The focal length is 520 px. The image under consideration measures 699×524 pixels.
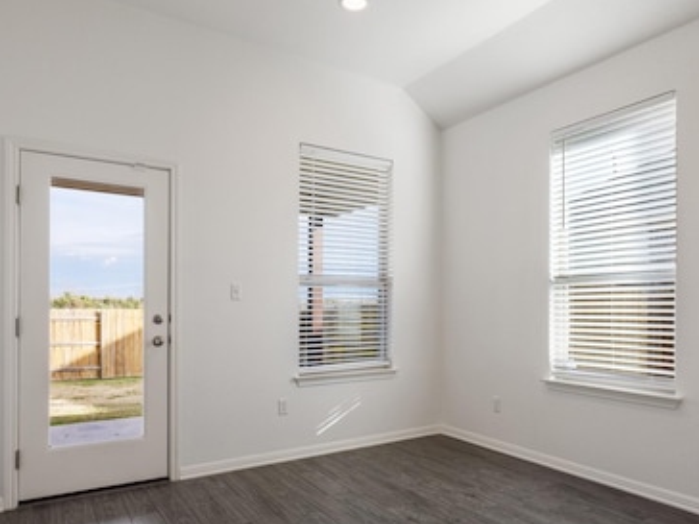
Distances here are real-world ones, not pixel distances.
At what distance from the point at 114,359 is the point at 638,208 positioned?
351 cm

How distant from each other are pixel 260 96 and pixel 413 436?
3.11 metres

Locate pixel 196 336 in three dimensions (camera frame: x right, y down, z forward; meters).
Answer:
(-1.05, 0.54, 3.67)

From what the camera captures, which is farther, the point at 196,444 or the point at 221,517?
the point at 196,444

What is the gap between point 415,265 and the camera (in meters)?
4.78

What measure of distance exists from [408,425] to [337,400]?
80cm

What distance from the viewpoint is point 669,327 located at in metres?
3.08

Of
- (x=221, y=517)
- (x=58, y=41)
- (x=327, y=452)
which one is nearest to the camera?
(x=221, y=517)

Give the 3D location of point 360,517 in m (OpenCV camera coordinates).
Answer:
(0.06, 1.45, 2.81)

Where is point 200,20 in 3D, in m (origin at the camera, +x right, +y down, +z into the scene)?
(-1.00, -1.64, 3.84)

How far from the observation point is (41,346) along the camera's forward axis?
3.20 meters

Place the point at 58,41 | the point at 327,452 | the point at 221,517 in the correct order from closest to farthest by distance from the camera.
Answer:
the point at 221,517, the point at 58,41, the point at 327,452

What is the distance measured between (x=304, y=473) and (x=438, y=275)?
88.0 inches

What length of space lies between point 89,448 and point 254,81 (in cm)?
280

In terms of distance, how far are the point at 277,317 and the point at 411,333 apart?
1.33 metres

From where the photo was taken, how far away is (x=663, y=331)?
3104mm

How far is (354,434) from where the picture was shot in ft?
14.0

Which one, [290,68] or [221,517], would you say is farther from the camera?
[290,68]

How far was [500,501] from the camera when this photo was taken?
2982mm

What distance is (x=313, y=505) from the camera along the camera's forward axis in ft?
9.84

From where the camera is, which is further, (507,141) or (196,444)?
(507,141)

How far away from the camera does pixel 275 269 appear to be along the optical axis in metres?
4.05

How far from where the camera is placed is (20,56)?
131 inches
